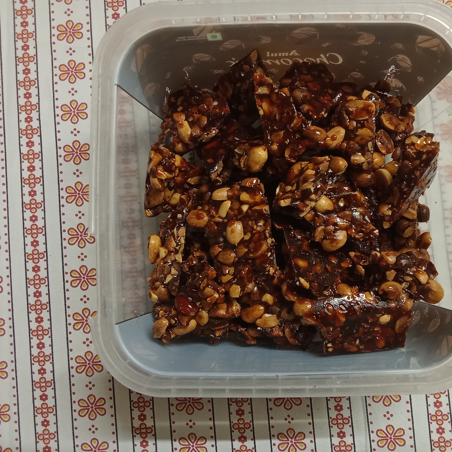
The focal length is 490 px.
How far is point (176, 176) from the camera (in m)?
0.209
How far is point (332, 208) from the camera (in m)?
0.203
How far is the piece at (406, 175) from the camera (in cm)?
21.7
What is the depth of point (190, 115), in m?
0.214
